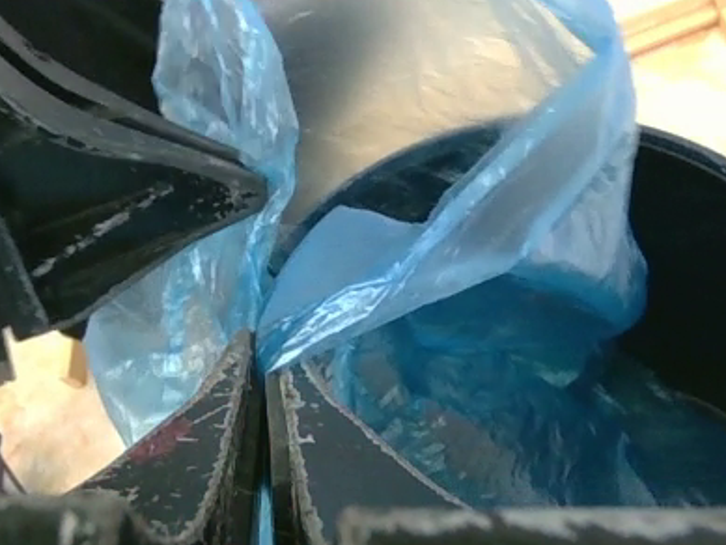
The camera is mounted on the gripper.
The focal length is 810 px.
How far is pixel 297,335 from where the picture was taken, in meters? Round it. 0.13 m
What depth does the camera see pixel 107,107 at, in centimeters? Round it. 21 cm
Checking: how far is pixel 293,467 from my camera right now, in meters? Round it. 0.09 m
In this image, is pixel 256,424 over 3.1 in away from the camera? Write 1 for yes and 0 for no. 1
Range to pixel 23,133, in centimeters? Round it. 18 cm
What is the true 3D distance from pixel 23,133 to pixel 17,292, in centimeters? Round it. 5 cm
